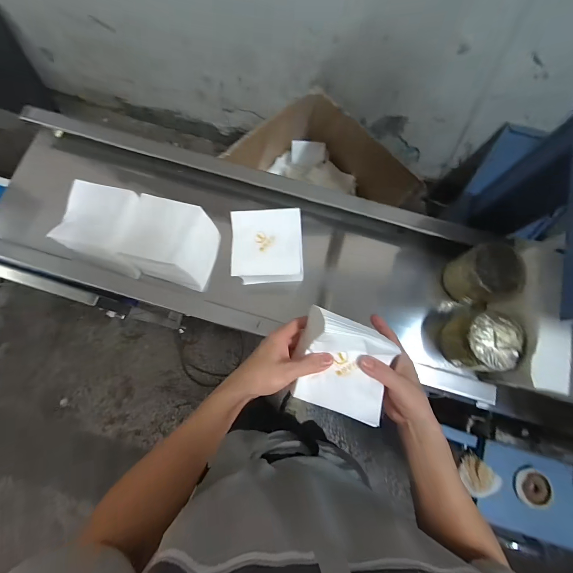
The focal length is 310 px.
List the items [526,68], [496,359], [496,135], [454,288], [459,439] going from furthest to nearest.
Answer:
[496,135], [526,68], [459,439], [454,288], [496,359]

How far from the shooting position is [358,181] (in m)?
1.037

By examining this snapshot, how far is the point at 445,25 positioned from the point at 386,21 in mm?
189

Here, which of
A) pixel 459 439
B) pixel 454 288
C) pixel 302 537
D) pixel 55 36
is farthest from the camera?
pixel 55 36

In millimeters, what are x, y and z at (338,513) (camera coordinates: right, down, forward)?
(58, 254, 343)

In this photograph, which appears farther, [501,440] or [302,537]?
[501,440]

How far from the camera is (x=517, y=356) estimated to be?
0.490 meters

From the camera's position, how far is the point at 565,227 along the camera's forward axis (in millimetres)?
594

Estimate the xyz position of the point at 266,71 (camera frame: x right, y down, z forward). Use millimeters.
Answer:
(-84, -893, 1276)

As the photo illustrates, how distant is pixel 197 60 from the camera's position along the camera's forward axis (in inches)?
53.31

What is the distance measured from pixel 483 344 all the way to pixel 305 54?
1239 mm

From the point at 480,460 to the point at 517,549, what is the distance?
26.8cm

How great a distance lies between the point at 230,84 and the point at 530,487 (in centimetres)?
162.5

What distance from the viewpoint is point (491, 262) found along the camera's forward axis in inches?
20.60

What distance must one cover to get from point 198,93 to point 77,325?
128.7cm

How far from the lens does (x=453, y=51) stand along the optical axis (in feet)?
3.246

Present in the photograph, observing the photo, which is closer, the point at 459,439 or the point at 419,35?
the point at 459,439

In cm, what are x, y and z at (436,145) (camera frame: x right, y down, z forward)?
(61.3, -57.9, 125.6)

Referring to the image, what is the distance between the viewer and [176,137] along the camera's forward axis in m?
1.679

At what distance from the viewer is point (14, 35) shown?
137.8cm

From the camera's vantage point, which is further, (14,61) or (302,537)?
(14,61)

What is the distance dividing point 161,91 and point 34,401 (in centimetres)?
160.0

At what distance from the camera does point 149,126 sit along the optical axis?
1.666 m
